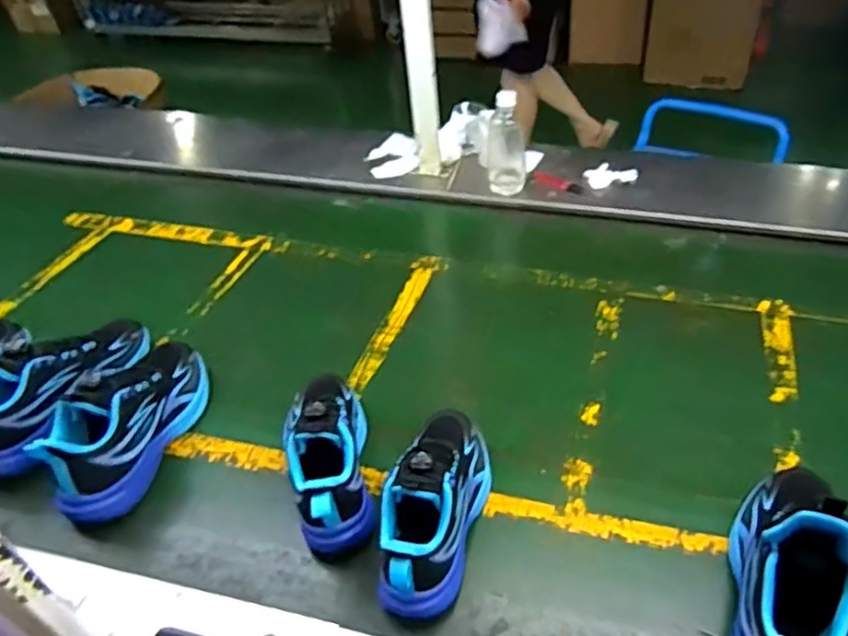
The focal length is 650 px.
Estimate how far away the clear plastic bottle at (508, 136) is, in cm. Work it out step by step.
Edge pixels: (502, 89), (507, 196)
Actual span across the view ≈ 18.8 cm
Span in pixels = √((507 - 502)² + (196 - 89)²) = 107 px
Distance from the camera = focal length × actual span / span in pixels = 650 × 18.8 / 107 = 114.2 cm
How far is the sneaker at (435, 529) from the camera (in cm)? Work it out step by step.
Edge pixels: (460, 412), (396, 618)
Actual span across the view ≈ 21.7 cm
Span in pixels = √((460 - 396)² + (618 - 412)²) = 216 px
Distance from the camera = focal length × actual span / span in pixels = 650 × 21.7 / 216 = 65.3 cm
